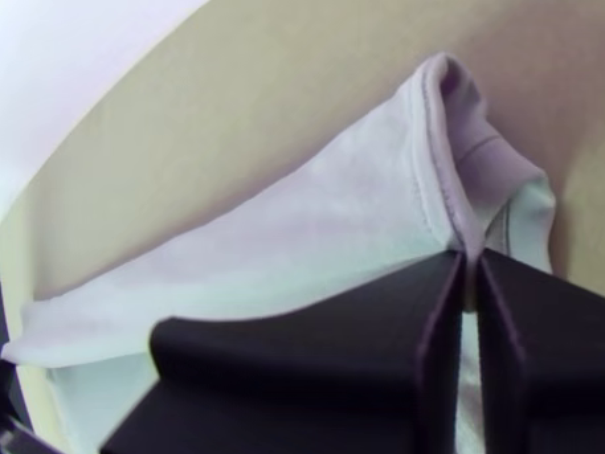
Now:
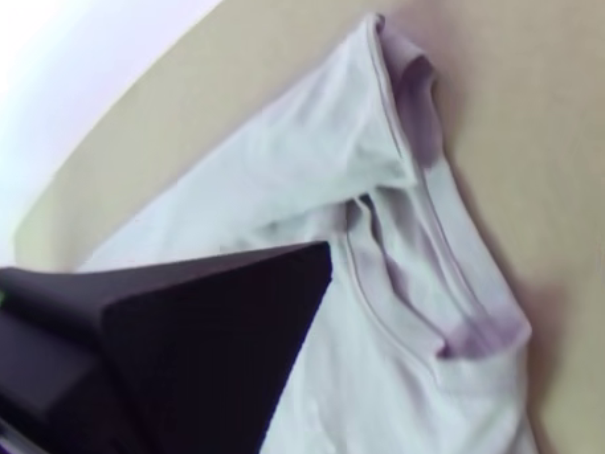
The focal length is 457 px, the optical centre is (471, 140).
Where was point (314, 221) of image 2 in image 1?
hidden
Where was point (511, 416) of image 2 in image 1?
out of view
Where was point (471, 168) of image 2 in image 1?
out of view
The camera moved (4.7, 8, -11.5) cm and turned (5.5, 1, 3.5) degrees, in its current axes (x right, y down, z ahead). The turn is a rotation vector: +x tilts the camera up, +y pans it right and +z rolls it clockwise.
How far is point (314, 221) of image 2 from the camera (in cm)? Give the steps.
Match in image 1: hidden, so can't triangulate
Estimated depth: about 27.5 cm
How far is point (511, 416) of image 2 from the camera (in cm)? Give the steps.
Match in image 1: out of view, so can't triangulate
Estimated depth: about 20.8 cm
